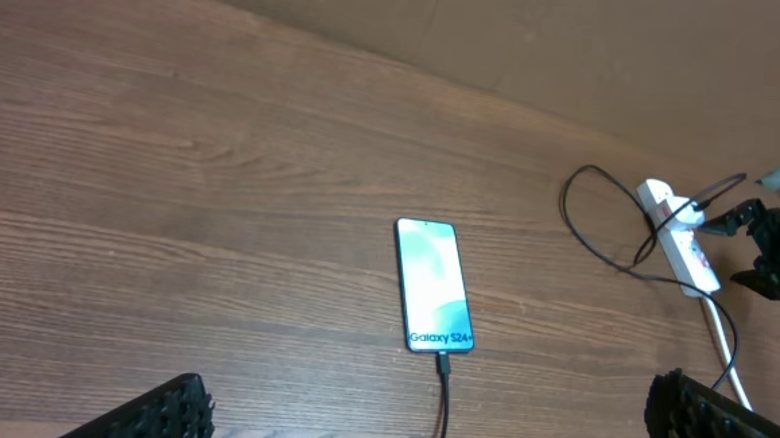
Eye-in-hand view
(1) Along the gripper's pointing direction, how far is the fingertip plane from the phone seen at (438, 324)?
(a) 4 inches
(b) 2 inches
(c) 7 inches
(d) 12 inches
Solution: d
(2) From the wrist camera, does the phone show up left or right of the gripper?
(a) right
(b) left
Solution: a
